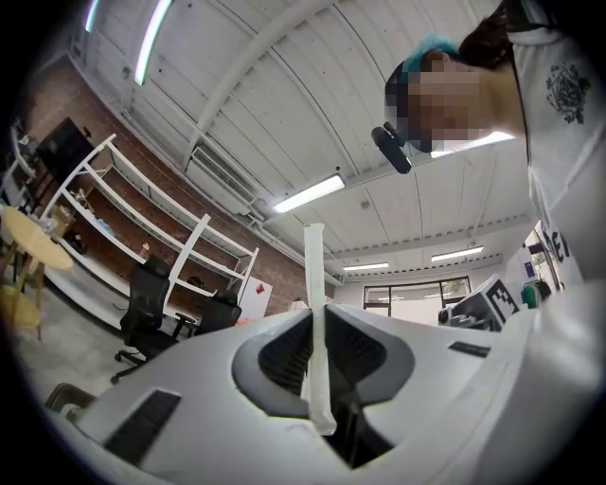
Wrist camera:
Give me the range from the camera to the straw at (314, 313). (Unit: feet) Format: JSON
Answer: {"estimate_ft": 0.3}
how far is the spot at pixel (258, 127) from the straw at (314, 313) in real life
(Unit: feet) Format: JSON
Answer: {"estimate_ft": 6.4}
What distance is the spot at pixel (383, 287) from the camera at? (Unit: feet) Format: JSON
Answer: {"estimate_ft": 12.8}
